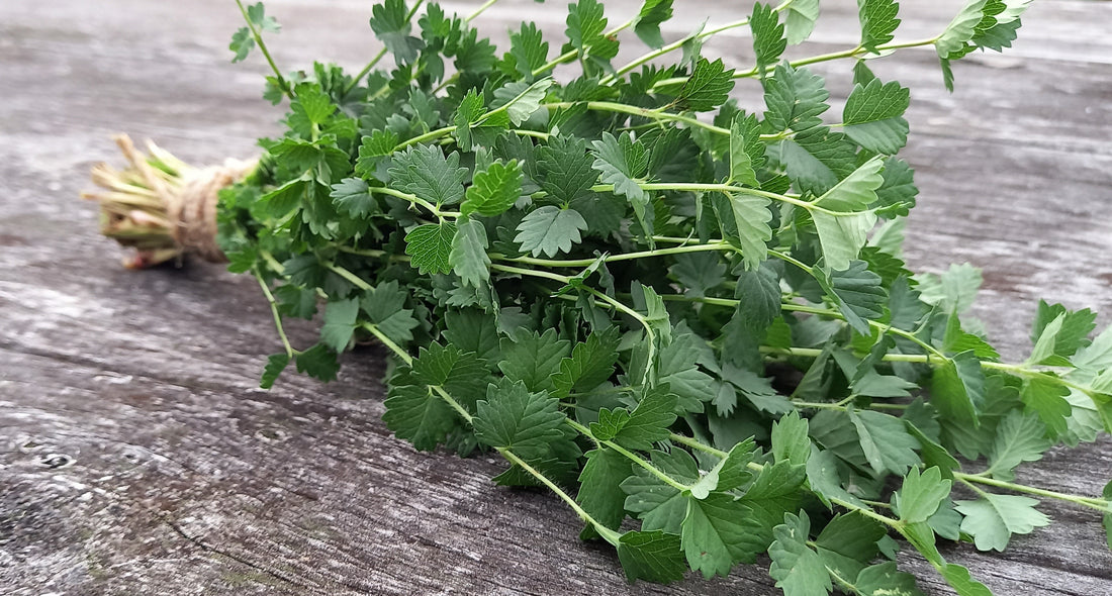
How much is the width of the green leaf located at (x=766, y=507)?
(A) 3.0 centimetres
(B) 1.6 centimetres
(B)

How far is the green stem located at (x=620, y=256) away from the green leaf located at (x=766, y=507)?
(A) 6.7 centimetres
(B) 9.7 centimetres
(A)

Give me a length estimate for the green leaf located at (x=766, y=507).
(A) 2.4 centimetres
(B) 1.1 centimetres
(A)

